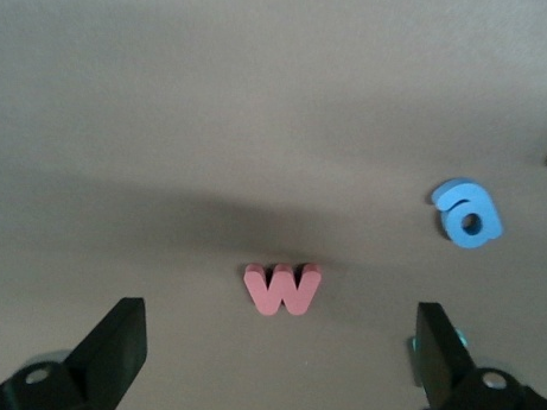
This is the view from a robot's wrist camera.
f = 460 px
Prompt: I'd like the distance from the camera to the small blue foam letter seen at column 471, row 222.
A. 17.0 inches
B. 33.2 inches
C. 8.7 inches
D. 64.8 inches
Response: C

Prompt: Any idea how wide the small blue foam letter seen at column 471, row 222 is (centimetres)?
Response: 2.5 centimetres.

